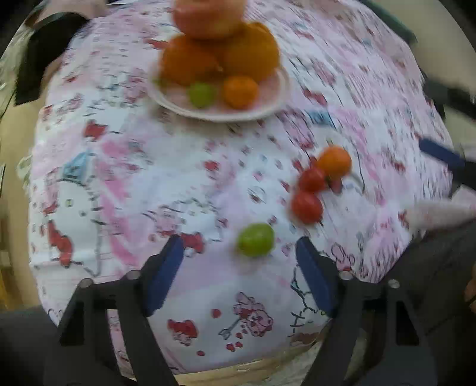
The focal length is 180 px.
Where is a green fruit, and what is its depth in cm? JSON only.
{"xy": [256, 237], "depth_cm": 14.7}
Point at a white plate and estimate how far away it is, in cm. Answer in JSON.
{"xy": [273, 94], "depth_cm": 22.1}
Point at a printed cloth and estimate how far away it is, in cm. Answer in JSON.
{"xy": [124, 173], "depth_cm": 16.1}
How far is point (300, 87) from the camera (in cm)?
25.1
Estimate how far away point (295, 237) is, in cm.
17.5
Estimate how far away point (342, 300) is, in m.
0.055
